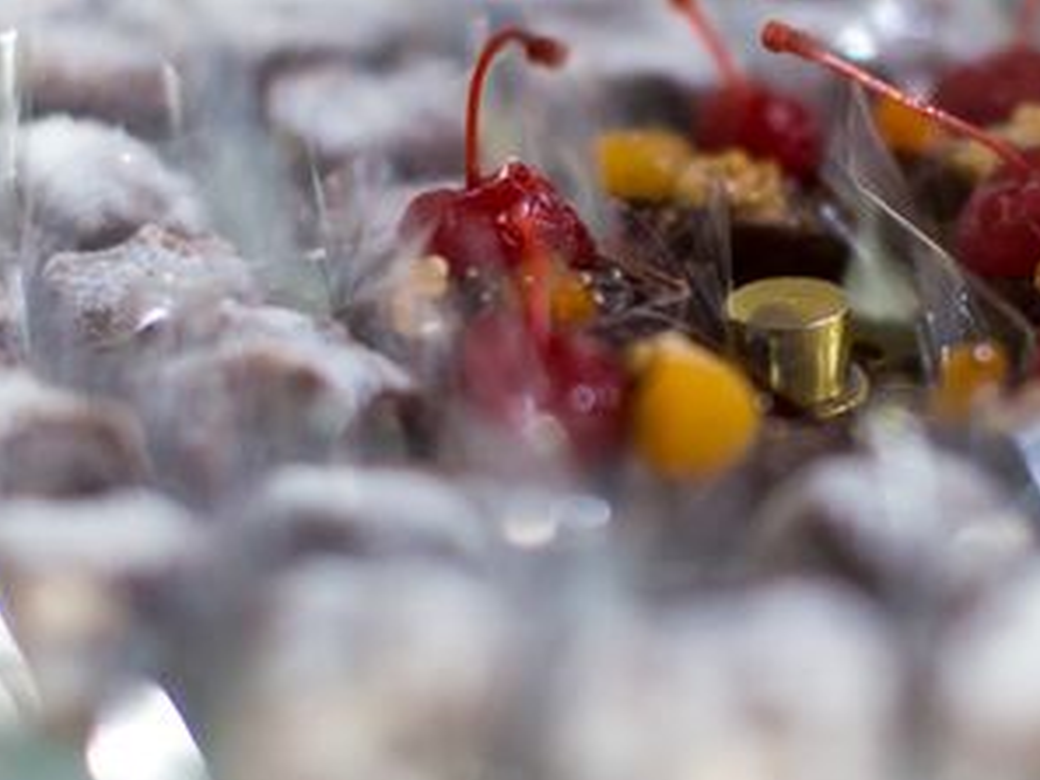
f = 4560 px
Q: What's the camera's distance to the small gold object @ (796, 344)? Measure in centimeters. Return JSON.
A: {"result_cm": 53.9}
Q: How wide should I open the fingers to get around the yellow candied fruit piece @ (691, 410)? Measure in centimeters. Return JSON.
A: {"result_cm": 1.7}
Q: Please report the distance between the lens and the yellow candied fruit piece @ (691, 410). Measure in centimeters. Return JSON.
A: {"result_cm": 50.8}
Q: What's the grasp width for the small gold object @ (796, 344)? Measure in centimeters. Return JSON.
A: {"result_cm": 1.4}
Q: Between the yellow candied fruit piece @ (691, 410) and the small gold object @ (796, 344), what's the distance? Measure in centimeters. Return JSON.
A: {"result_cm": 3.4}
